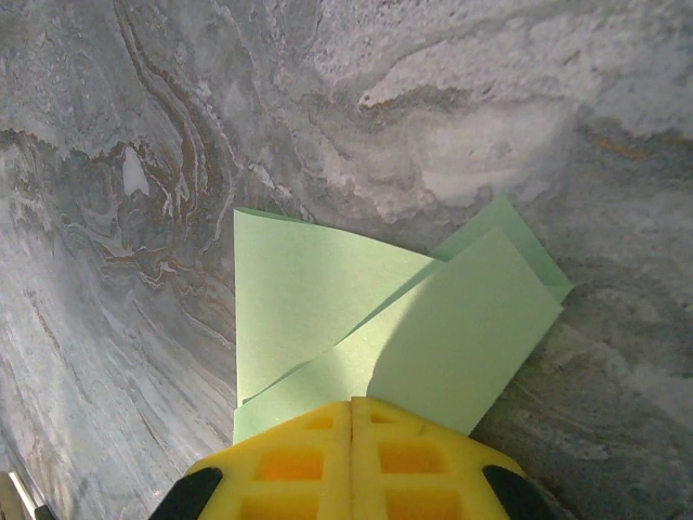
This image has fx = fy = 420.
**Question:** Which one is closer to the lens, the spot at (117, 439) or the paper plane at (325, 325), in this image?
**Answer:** The paper plane at (325, 325)

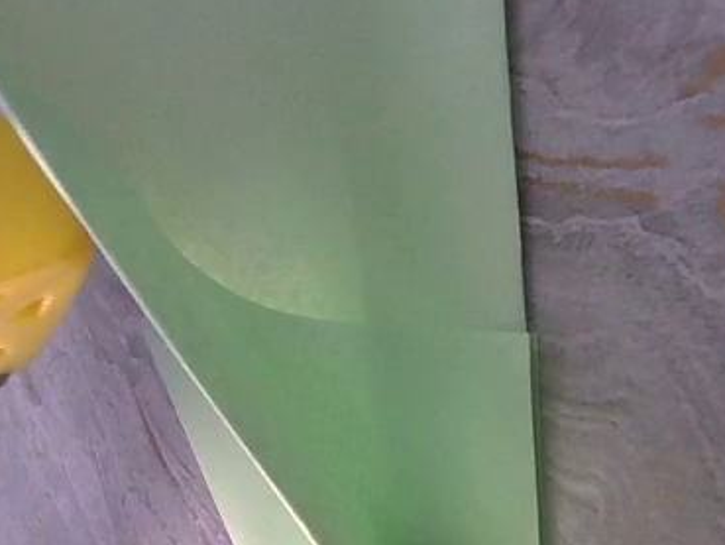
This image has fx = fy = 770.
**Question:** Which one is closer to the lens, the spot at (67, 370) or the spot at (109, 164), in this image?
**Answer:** The spot at (109, 164)

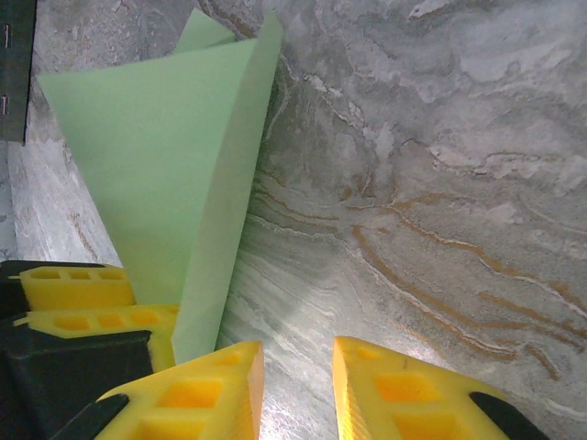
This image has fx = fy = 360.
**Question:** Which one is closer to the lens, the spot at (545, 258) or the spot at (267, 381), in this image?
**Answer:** The spot at (545, 258)

